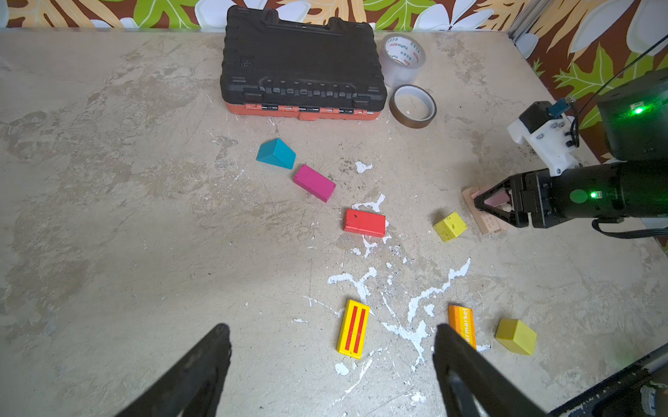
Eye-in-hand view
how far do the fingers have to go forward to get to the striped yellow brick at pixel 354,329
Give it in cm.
13 cm
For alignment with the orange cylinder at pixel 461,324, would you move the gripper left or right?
right
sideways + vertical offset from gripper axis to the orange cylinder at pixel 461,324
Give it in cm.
right by 18 cm; down by 19 cm
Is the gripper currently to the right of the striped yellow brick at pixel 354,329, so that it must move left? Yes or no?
no
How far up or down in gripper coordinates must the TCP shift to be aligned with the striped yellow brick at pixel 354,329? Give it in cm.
down by 17 cm
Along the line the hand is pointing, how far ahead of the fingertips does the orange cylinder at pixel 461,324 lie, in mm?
151 mm
